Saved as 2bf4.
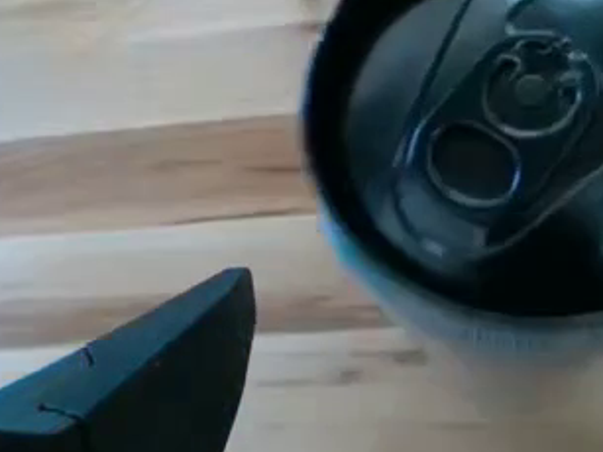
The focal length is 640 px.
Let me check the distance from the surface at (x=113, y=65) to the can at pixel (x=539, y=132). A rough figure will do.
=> Roughly 0.24 m in a straight line.
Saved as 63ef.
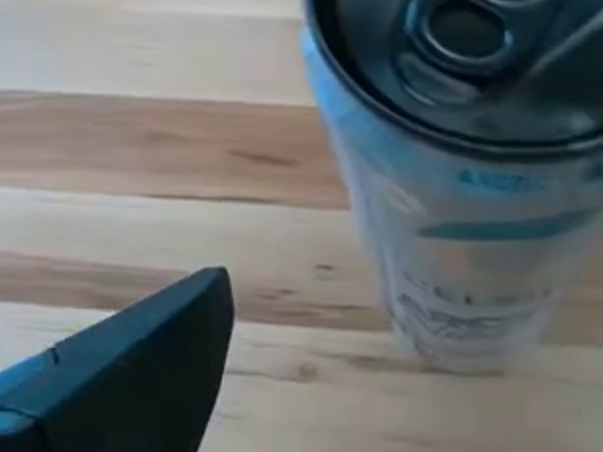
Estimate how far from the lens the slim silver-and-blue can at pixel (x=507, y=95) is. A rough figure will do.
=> Roughly 0.07 m.
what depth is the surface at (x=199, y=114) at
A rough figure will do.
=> Roughly 0.27 m.
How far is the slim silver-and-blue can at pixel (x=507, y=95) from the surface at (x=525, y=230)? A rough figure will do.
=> Roughly 0.02 m.
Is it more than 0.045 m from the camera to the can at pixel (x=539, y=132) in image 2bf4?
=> yes
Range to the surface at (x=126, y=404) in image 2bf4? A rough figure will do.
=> Estimated at 0.07 m.
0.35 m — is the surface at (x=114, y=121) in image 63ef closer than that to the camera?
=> yes
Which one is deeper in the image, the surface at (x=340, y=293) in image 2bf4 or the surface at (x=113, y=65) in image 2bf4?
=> The surface at (x=113, y=65) in image 2bf4.
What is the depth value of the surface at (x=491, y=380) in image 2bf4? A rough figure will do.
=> About 0.21 m from the camera.
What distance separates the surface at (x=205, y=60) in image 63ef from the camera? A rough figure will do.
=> Depth: 0.28 m.
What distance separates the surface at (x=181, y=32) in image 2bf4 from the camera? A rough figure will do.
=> Somewhere near 0.29 m.
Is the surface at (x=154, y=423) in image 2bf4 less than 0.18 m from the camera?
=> yes
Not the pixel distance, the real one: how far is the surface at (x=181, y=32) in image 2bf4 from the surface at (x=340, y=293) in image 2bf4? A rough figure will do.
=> 0.14 m
